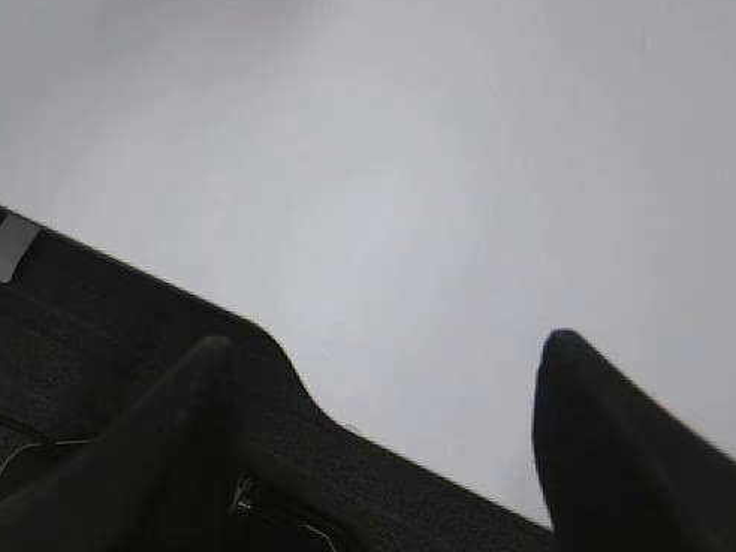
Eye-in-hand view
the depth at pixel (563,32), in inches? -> Approximately 14.6 in.
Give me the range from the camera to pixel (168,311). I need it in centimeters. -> Approximately 105.4 cm.
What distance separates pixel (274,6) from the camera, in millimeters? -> Approximately 394 mm.
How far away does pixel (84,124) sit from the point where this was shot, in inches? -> Approximately 15.1 in.
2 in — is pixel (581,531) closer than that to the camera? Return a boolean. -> False
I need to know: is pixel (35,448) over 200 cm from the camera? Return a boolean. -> False
